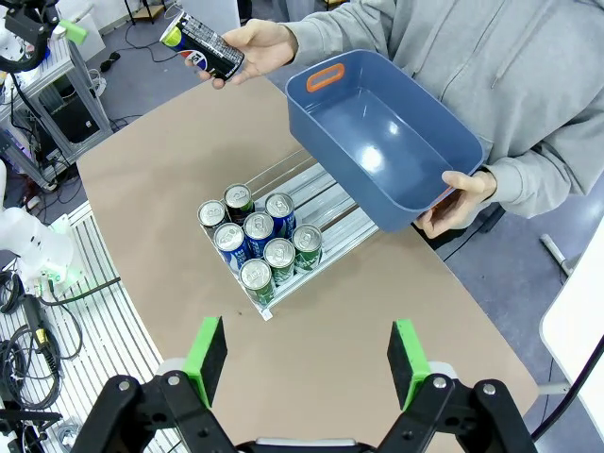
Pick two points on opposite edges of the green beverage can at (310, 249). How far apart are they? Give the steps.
Physical size ≈ 4.2 cm
Edge pixels: (295, 249), (321, 249)
Size in the image = 321 - 295 = 26 px
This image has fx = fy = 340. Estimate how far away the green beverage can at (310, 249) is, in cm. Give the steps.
Distance from the camera = focal length * physical size / size in the image = 340 * 4.2 / 26 = 54.9 cm
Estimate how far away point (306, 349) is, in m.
0.63
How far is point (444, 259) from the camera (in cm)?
165.4
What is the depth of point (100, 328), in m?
0.76
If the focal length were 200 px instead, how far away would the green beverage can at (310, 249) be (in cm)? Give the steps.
Distance from the camera = focal length * physical size / size in the image = 200 * 4.2 / 26 = 32.3 cm
